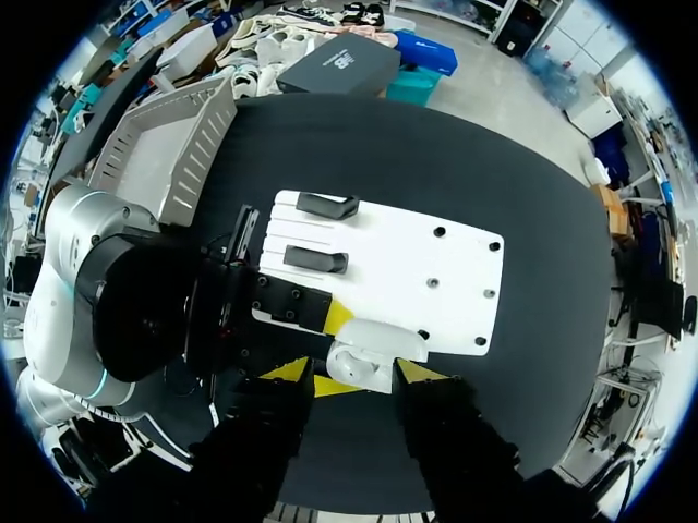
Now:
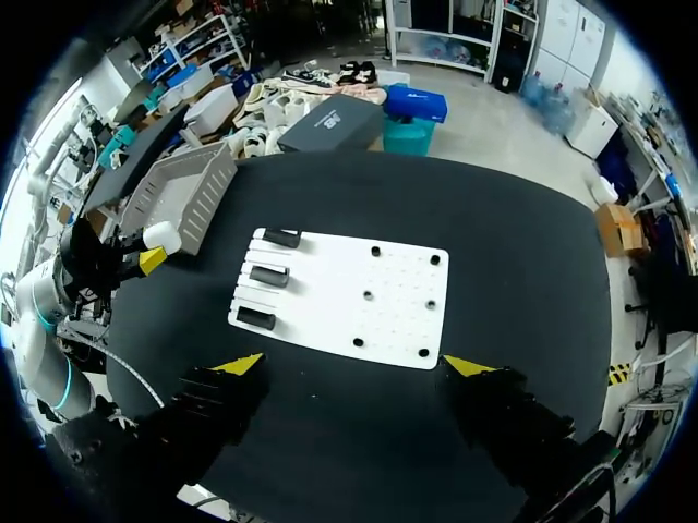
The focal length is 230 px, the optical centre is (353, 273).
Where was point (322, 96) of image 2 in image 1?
[325, 34]
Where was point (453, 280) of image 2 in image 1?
[506, 268]
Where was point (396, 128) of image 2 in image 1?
[401, 74]
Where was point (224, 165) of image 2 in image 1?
[222, 105]
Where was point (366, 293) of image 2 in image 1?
[433, 280]
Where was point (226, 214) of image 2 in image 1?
[227, 169]
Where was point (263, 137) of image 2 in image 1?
[254, 76]
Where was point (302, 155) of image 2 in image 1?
[329, 97]
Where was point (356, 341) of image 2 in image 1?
[421, 332]
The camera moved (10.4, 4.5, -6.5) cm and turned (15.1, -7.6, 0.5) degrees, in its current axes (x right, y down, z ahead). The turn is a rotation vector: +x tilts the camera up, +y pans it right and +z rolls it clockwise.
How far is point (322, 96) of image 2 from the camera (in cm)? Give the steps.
Same point in image 1: (325, 34)
Lens distortion: too large to triangulate
Estimated depth: about 75.4 cm
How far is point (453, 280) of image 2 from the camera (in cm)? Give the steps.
Same point in image 1: (506, 268)
Lens distortion: too large to triangulate
Estimated depth: about 29.0 cm
